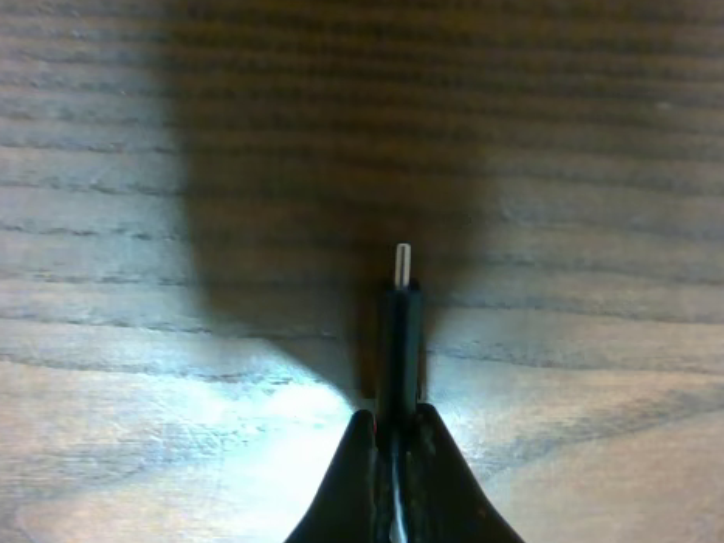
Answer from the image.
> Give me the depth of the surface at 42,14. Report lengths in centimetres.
approximately 6.8 centimetres
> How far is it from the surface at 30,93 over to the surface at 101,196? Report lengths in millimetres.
approximately 17 millimetres
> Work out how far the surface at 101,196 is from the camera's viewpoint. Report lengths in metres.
approximately 0.080 metres
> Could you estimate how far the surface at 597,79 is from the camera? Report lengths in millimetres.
approximately 74 millimetres
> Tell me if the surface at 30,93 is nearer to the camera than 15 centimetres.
yep
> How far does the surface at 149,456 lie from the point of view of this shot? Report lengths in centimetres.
approximately 10.5 centimetres
